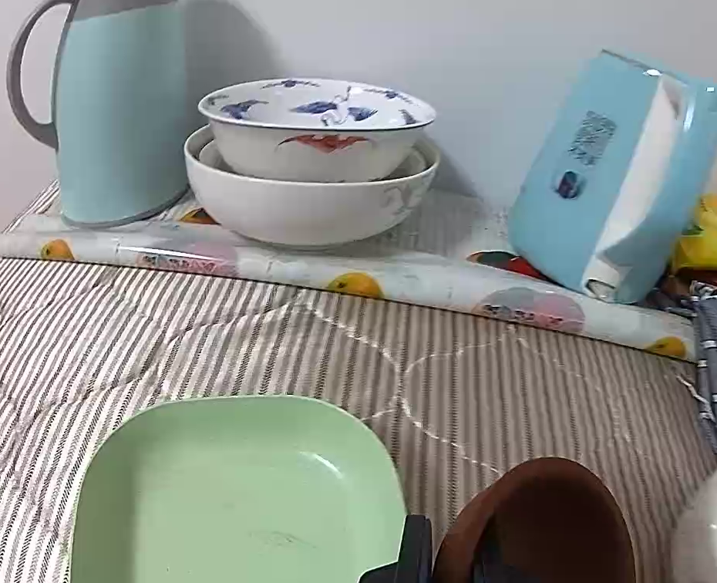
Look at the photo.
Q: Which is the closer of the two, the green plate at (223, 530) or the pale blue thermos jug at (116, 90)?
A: green plate
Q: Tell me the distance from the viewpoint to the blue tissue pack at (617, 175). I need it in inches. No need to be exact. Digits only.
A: 12
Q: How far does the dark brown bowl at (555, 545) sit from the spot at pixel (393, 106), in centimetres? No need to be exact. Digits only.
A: 37
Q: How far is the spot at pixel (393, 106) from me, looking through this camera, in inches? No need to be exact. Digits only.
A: 16
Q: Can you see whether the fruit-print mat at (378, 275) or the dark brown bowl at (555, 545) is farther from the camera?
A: fruit-print mat
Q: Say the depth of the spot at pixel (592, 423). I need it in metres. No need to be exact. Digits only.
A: 0.27
